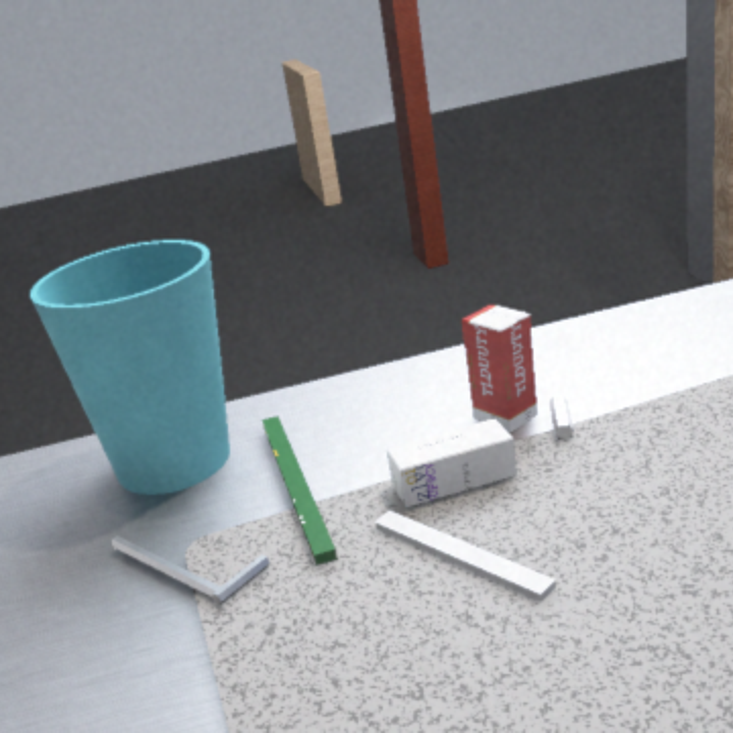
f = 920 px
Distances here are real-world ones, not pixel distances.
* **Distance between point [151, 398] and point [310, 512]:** 0.092 meters
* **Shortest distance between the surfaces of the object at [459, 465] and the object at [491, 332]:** 0.023 meters
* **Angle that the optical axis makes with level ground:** 25°
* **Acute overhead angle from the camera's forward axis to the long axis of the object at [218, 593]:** 47°
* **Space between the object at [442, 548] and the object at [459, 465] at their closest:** 0.009 meters
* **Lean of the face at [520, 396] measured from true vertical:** 0°
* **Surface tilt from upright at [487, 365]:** 0°
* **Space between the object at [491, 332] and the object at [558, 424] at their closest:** 0.005 meters
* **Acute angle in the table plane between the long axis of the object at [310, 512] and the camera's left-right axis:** 74°
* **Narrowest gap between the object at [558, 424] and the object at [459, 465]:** 0.028 meters
